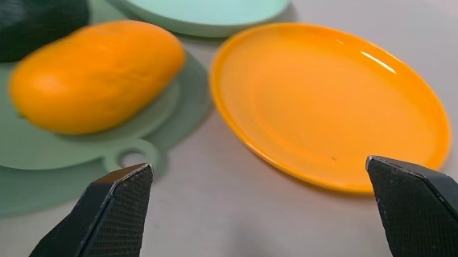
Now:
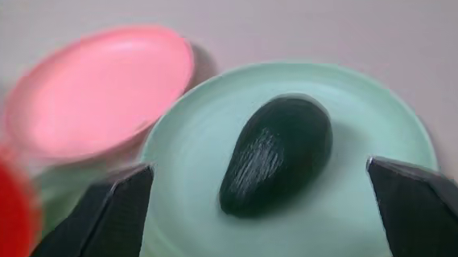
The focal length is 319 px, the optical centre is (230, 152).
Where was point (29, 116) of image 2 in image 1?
out of view
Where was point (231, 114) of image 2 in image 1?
out of view
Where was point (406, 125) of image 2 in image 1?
[278, 1]
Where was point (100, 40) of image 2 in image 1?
out of view
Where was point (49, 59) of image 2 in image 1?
out of view
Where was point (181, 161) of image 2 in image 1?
out of view
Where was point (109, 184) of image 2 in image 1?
on the gripper
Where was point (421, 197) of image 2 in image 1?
on the gripper
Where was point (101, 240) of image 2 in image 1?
on the gripper
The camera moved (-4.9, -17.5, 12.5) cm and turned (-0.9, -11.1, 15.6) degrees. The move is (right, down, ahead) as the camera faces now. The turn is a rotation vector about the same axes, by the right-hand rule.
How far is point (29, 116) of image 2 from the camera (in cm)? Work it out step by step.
Same point in image 1: out of view, so can't triangulate
Depth by eye ≈ 32.2 cm
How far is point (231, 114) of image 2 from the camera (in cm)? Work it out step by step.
Same point in image 1: out of view, so can't triangulate
Depth by eye ≈ 26.5 cm
